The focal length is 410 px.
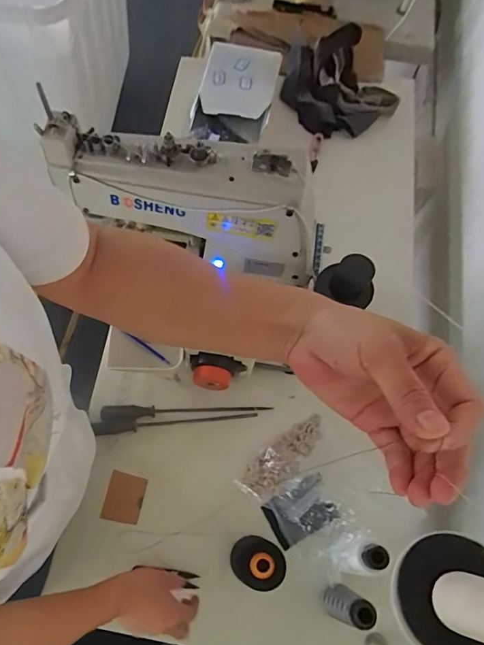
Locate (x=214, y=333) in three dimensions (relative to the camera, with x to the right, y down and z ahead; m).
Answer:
(-0.024, 0.014, 0.326)

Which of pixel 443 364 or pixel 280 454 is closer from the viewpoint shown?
pixel 443 364

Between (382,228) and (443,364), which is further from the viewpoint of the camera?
(382,228)

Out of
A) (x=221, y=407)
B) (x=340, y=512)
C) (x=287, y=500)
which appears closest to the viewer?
(x=340, y=512)

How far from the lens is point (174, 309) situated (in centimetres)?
32.6

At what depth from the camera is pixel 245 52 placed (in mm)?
990

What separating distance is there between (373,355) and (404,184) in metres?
0.803

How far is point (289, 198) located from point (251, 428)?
340 millimetres

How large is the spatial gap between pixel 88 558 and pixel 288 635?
305 millimetres

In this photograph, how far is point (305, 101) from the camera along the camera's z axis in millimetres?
984

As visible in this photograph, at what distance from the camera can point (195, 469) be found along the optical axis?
60.2 centimetres

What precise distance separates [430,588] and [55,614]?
1.216ft

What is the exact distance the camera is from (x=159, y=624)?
399 mm

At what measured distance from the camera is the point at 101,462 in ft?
1.946

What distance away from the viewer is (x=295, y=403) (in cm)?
67.7

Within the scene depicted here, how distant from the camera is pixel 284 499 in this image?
1.912 feet

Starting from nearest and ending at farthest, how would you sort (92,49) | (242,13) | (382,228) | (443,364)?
(443,364)
(382,228)
(242,13)
(92,49)

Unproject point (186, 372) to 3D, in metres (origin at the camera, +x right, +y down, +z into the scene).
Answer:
(-0.101, 0.096, 0.686)

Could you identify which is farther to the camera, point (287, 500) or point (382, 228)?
point (382, 228)

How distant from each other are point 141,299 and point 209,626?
48.0cm

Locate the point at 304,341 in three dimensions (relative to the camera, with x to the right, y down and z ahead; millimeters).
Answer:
(40, 18, 284)

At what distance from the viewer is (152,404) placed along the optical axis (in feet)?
2.123

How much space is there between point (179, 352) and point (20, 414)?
38.4cm
